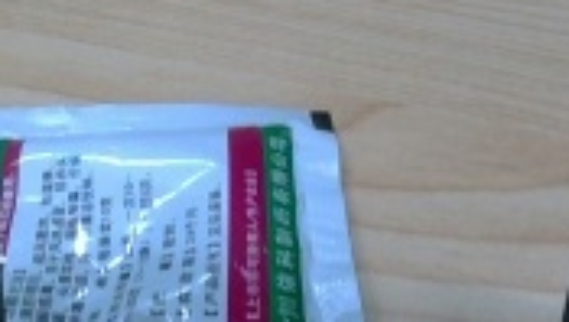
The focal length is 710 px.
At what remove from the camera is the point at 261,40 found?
180 millimetres

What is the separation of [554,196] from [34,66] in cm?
12.2

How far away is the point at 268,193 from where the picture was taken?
5.40 inches

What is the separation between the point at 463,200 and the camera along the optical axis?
149mm

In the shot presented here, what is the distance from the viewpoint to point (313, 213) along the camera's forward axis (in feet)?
0.452

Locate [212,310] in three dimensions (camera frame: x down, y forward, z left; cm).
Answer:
(2.6, 11.9, 1.2)

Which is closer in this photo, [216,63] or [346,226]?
[346,226]

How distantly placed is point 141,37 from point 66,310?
8.4cm

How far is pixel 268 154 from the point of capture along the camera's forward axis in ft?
0.475

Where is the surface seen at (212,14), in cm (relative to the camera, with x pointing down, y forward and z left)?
(-3.7, 18.7, 1.9)

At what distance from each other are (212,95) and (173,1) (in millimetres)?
37

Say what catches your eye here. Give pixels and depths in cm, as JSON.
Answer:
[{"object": "small shiny packet", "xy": [147, 245], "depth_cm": 12.9}]

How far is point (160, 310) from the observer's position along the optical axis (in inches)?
4.67

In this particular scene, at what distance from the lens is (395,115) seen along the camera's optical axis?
0.164 m

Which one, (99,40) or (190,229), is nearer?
(190,229)

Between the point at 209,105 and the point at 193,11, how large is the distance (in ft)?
0.127

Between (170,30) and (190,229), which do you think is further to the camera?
(170,30)

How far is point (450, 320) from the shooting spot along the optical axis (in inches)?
5.12
